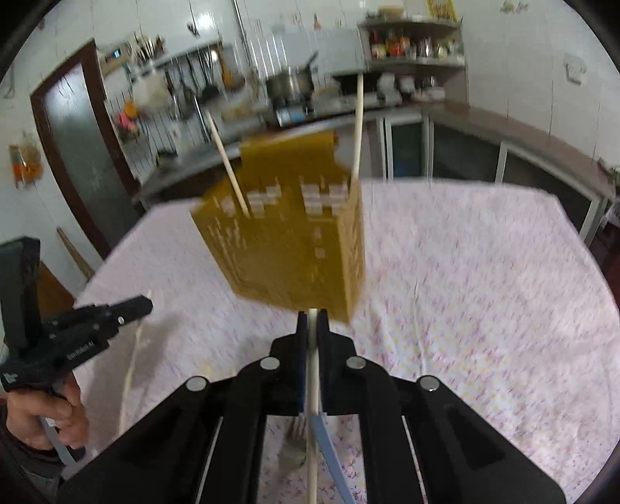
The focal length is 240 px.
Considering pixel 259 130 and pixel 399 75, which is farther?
pixel 399 75

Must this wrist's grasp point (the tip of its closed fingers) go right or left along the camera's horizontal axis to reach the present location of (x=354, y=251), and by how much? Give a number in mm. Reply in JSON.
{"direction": "right", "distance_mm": 39}

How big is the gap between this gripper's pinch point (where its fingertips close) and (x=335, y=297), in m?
0.092

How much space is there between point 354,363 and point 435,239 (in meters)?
0.278

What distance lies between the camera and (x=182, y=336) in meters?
0.258

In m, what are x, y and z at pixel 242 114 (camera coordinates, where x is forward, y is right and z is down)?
(1.244, -0.420, -0.860)

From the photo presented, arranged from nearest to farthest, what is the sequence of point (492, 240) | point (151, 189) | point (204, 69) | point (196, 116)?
1. point (492, 240)
2. point (151, 189)
3. point (204, 69)
4. point (196, 116)

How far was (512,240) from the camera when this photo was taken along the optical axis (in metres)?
0.260

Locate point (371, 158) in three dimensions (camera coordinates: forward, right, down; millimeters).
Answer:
(1226, 336, -535)

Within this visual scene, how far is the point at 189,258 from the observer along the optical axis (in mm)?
373

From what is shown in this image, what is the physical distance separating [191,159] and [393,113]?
1037 mm

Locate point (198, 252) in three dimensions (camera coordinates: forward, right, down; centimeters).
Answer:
(37.8, -19.1, -0.5)

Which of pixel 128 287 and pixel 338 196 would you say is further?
pixel 128 287

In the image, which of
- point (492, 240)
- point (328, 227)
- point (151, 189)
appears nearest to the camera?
point (328, 227)

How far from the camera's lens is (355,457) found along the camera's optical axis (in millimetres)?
139

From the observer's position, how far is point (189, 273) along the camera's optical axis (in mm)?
342

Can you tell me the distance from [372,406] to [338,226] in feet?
0.400

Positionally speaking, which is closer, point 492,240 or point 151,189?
point 492,240

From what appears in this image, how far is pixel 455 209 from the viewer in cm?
33.6

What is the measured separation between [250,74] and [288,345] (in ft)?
5.120

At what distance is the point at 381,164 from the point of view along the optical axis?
1.205 metres

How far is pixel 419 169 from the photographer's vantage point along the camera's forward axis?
4.326ft

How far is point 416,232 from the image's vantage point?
31.8 cm

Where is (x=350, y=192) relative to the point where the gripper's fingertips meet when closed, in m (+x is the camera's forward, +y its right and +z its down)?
(0.051, 0.030, -0.085)

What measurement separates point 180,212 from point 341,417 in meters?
0.559

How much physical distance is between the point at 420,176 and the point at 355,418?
150.5cm

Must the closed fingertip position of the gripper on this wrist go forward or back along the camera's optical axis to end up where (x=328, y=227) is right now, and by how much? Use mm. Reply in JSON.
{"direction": "forward", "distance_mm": 37}
